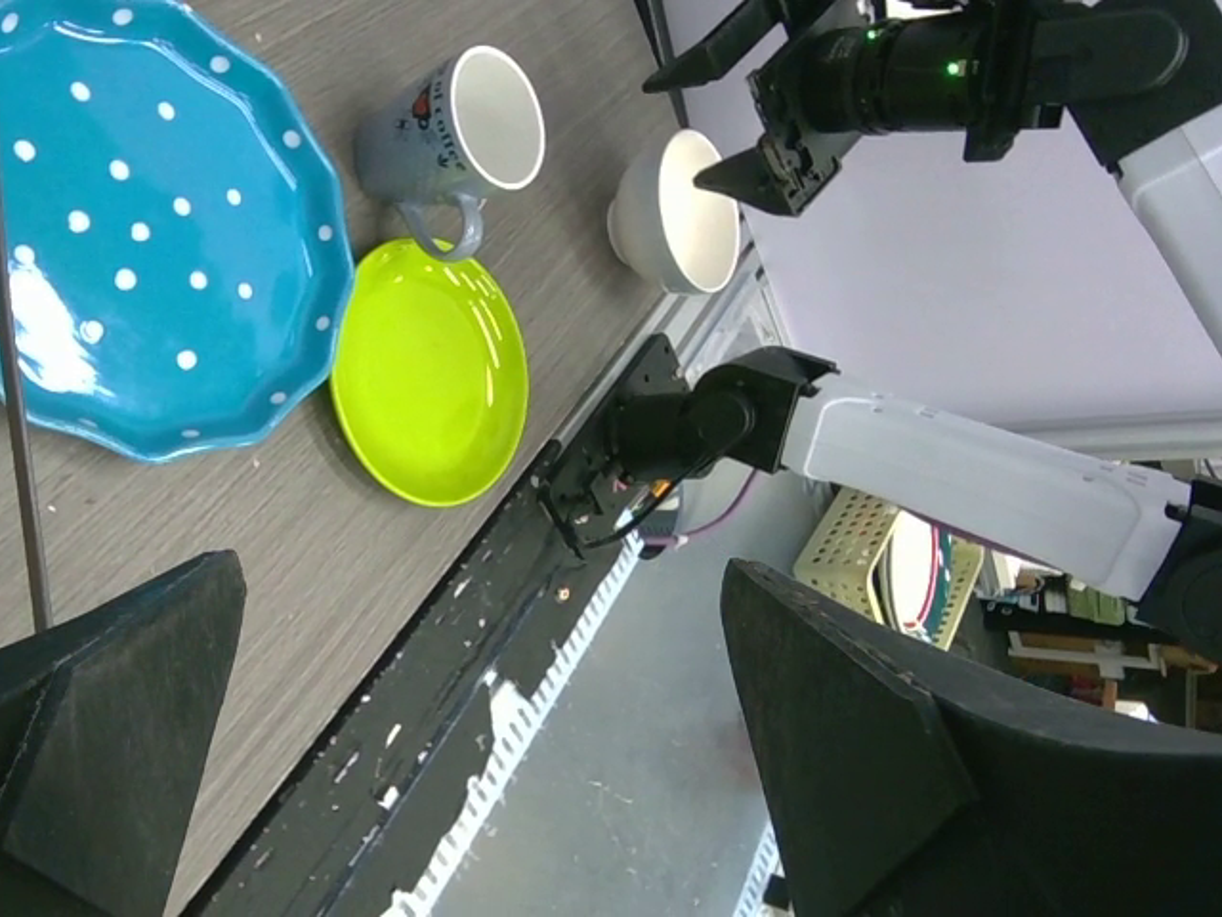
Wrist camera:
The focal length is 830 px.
| the mug at x=449, y=144 grasp width | 9.3 cm. |
| farther from camera (the white bowl at x=669, y=220 vs the blue white-dotted scalloped plate at x=180, y=253) | The white bowl. |
| distance the blue white-dotted scalloped plate at x=180, y=253 to the white bowl at x=669, y=220 | 35.3 cm. |
